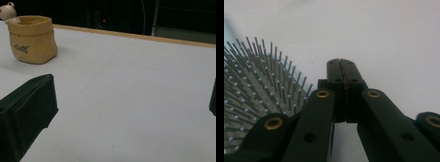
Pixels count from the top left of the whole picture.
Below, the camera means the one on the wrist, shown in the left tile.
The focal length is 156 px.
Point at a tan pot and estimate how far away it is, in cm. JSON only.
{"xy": [32, 39], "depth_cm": 27.4}
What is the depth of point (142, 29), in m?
1.701
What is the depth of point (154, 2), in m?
1.523
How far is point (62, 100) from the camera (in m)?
0.215
